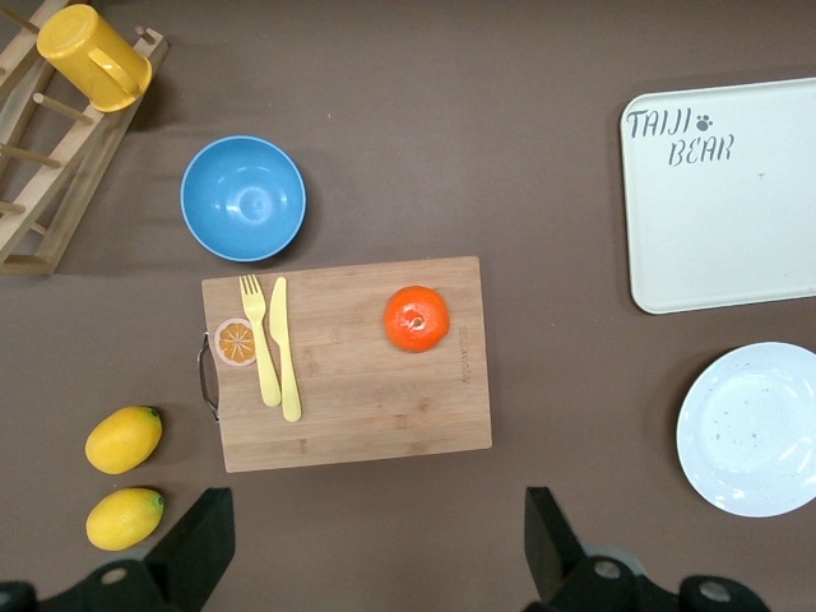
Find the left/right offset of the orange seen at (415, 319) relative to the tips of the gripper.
Right 1.3 centimeters.
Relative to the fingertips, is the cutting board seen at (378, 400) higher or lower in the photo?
Higher.
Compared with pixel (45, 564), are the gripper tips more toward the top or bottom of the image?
Top.
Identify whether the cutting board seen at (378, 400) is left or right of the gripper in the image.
Left.
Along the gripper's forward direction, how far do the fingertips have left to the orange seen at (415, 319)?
Approximately 37.6 centimeters.
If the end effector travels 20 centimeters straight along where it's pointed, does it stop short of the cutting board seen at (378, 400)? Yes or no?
Yes.
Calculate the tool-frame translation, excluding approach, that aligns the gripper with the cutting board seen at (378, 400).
Left 3.2 centimeters and down 8.5 centimeters.
